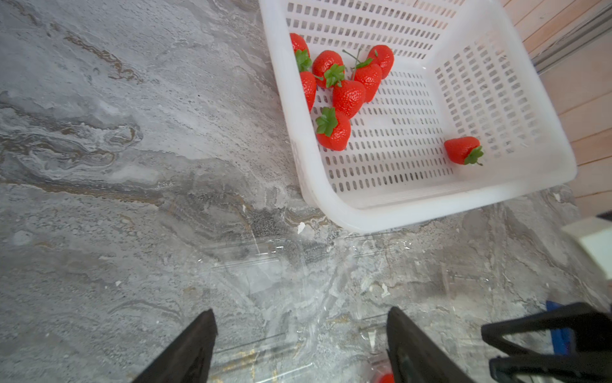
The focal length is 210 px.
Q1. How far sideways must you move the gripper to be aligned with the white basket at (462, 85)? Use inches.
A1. 9.4 inches to the right

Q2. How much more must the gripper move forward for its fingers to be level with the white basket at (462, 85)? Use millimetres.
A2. around 289 millimetres

